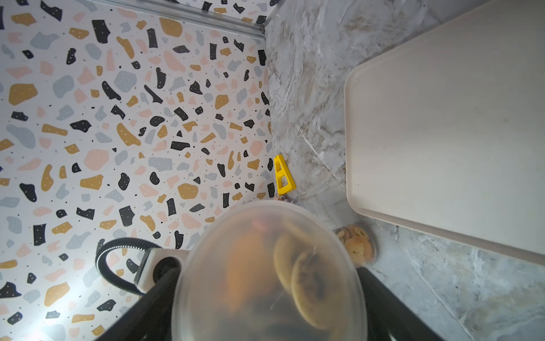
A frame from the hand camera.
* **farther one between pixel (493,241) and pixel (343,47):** Pixel (343,47).
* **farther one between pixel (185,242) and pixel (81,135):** Pixel (185,242).
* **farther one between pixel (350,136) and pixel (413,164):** Pixel (350,136).
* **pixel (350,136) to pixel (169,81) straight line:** 23in.
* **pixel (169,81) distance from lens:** 24in.
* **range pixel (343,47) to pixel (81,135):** 28in.
